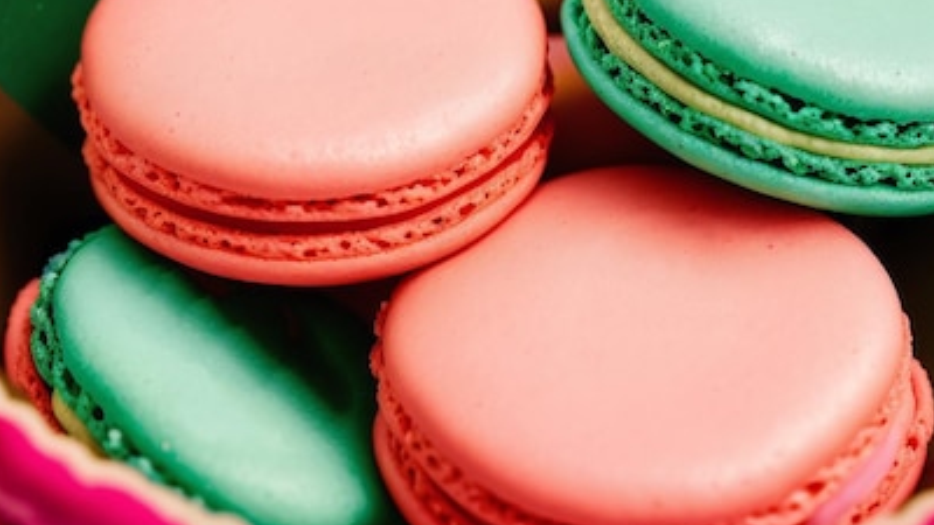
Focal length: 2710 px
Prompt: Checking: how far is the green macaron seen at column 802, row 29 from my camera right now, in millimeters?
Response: ~235 mm

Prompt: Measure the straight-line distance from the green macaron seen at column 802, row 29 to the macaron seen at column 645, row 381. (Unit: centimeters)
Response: ~3.5 cm

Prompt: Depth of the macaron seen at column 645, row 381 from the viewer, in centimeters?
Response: ~22.3 cm

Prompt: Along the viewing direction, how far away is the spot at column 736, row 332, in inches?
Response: ~9.0 in

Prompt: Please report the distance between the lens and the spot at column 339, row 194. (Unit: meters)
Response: ~0.228 m

